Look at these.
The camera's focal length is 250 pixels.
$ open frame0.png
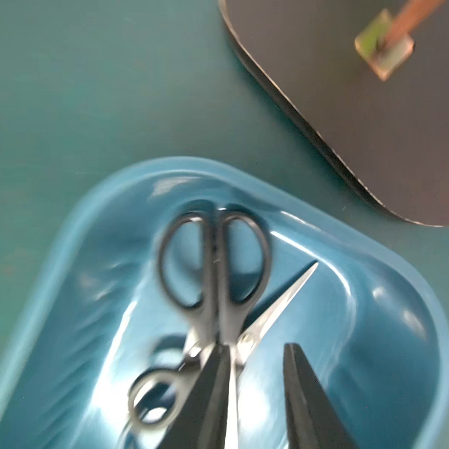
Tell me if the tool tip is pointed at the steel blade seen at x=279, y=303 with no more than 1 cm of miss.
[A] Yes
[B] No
[B]
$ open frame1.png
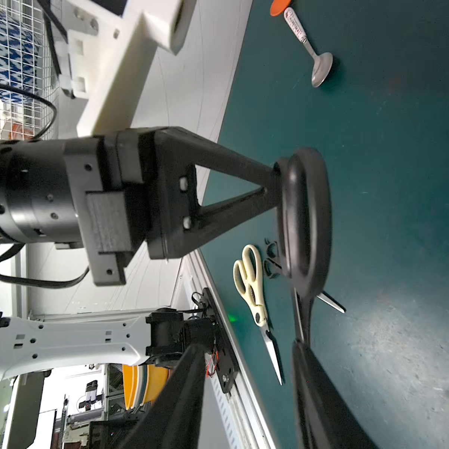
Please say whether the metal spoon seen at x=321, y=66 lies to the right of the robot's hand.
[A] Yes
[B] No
[A]
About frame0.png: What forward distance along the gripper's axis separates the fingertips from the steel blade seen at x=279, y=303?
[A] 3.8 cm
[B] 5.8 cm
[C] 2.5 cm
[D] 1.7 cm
[B]
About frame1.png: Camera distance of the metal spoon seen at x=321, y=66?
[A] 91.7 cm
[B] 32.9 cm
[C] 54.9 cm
[B]
